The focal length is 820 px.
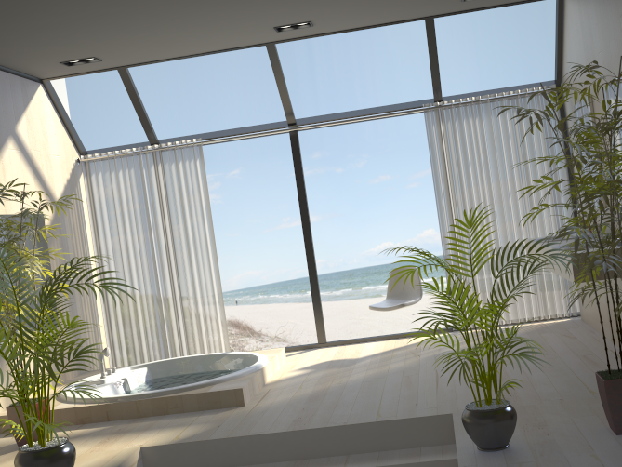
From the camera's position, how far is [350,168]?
17924mm

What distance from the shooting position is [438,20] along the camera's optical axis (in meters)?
17.5

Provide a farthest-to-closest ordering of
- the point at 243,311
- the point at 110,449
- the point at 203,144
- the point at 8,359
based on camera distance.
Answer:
1. the point at 243,311
2. the point at 203,144
3. the point at 110,449
4. the point at 8,359

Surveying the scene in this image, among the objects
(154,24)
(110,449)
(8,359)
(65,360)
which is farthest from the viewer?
(65,360)

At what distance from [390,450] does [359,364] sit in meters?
1.94

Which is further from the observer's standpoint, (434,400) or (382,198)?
(382,198)

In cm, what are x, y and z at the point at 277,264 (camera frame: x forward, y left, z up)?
(1791, 72, -67)

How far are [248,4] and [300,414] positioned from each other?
284 cm

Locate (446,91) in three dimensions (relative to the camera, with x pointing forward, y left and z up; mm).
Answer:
(17533, -2912, 3040)

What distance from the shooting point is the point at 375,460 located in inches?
178

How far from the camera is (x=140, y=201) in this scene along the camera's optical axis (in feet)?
25.7

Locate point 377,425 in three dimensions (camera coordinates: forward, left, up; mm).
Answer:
(4676, -376, -1091)

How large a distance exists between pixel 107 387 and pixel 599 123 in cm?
446

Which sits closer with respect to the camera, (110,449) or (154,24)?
(110,449)

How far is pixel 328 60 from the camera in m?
17.9

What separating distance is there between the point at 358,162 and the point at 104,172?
10.5 m

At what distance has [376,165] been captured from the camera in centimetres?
1787

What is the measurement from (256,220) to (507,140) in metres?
10.9

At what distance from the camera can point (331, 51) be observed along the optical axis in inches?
705

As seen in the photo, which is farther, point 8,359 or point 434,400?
point 434,400

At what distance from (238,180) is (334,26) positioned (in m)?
11.2

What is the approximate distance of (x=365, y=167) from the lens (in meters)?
17.9

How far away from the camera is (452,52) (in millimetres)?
17450
